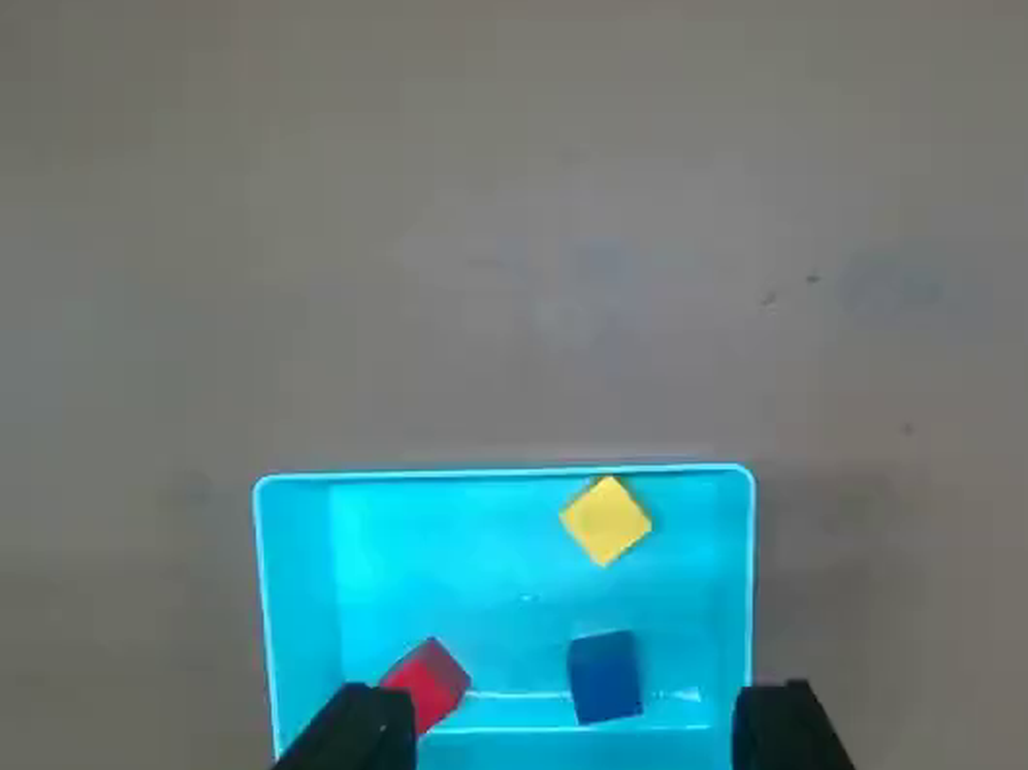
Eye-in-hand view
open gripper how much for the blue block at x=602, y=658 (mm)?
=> 48 mm.
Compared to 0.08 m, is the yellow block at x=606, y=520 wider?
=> No.
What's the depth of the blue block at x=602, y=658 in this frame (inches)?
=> 21.6 in.
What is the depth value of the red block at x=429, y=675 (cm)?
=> 54.5 cm.
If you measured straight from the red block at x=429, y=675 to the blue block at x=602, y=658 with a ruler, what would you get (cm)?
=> 12.6 cm.
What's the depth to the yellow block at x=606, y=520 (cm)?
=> 52.7 cm.
